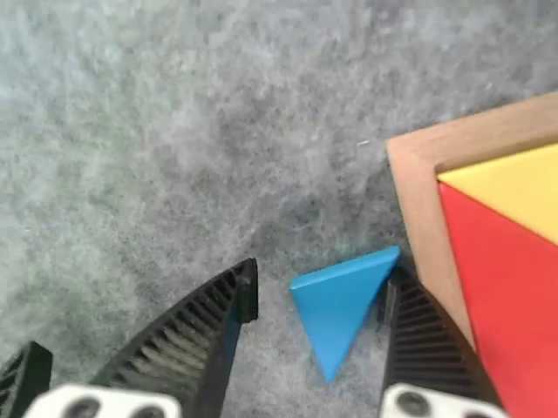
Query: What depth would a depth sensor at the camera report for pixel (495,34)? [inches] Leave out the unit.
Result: 4.3
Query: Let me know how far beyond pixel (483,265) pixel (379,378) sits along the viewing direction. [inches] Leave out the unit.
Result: 0.8
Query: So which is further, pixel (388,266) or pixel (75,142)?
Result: pixel (75,142)
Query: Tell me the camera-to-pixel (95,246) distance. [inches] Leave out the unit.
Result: 6.2
